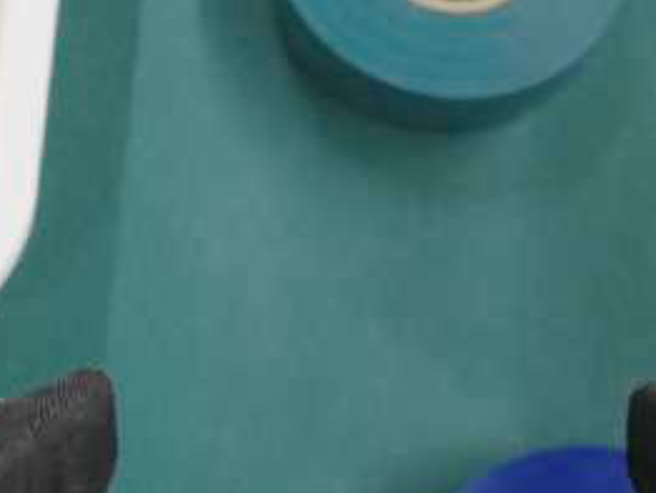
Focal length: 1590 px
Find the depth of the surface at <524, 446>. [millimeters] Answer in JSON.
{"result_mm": 303}

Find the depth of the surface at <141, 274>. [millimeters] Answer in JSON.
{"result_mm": 306}

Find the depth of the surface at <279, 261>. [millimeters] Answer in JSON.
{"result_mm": 309}

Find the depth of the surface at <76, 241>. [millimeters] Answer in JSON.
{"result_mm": 306}

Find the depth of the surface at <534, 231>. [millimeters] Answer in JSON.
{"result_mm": 317}

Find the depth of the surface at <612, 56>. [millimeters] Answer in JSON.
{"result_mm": 331}

